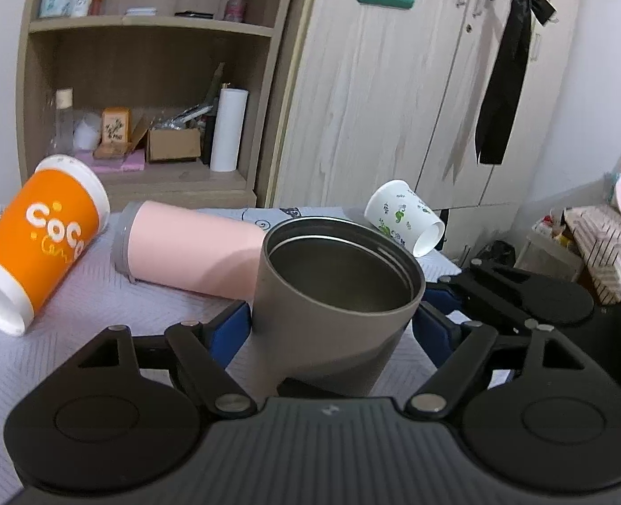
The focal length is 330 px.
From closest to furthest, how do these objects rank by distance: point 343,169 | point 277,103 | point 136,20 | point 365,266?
1. point 365,266
2. point 136,20
3. point 277,103
4. point 343,169

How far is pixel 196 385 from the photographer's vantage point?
0.223ft

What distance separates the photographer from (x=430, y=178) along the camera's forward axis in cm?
82.1

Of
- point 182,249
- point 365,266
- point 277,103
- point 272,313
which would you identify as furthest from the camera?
point 277,103

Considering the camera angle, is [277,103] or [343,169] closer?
[277,103]

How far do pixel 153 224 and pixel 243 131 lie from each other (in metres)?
0.510

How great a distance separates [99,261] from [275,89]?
18.41 inches

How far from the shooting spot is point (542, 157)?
3.617 ft

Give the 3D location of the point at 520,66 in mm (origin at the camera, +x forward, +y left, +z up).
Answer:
(577, -494, 431)

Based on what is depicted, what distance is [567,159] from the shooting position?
3.276 feet

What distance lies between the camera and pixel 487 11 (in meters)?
0.581

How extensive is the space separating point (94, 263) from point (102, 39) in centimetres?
67.0

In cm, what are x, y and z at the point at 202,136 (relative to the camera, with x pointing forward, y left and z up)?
(70.5, 25.2, 26.3)

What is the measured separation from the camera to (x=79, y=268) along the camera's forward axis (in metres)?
0.236

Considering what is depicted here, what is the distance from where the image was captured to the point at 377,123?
652mm

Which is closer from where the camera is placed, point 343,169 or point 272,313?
point 272,313

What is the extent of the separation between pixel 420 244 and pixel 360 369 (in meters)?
0.265

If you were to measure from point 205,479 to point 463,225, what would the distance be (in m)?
1.156

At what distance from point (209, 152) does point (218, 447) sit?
2.380 feet

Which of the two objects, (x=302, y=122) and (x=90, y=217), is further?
(x=302, y=122)

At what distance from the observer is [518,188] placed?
114.3 centimetres

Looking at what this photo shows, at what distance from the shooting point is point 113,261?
10.17 inches

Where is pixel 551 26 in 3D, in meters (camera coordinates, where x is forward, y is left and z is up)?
(0.725, -0.840, 0.780)
